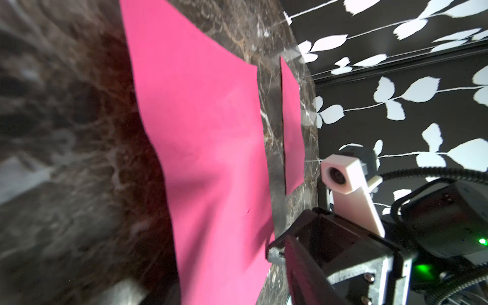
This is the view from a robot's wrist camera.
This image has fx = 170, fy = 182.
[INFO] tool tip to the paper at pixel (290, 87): 298 millimetres
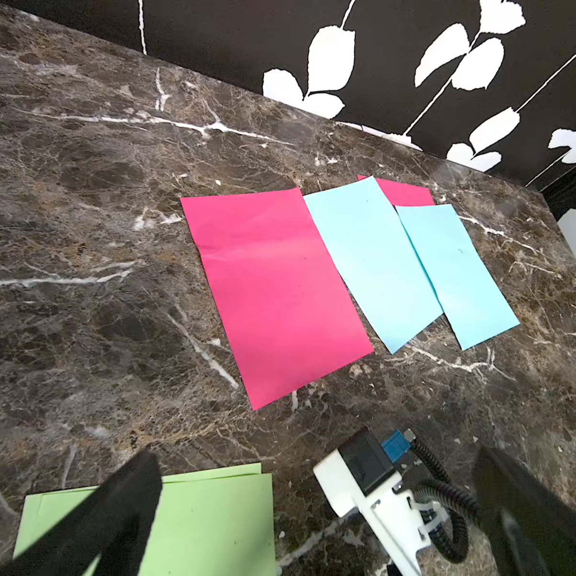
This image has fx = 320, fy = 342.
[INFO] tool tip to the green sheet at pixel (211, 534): 187 millimetres
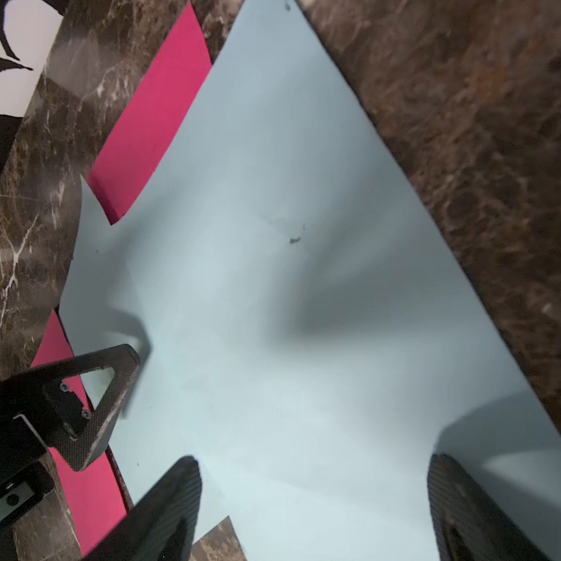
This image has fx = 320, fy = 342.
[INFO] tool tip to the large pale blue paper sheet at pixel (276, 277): 63 millimetres
